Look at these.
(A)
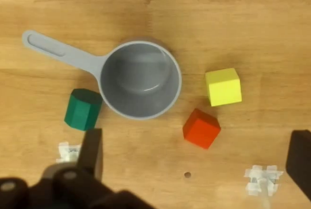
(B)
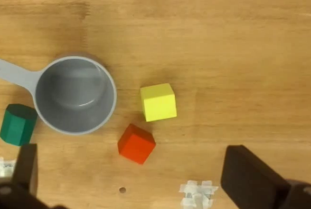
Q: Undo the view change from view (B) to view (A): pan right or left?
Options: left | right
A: right
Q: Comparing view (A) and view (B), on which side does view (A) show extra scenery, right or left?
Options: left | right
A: left
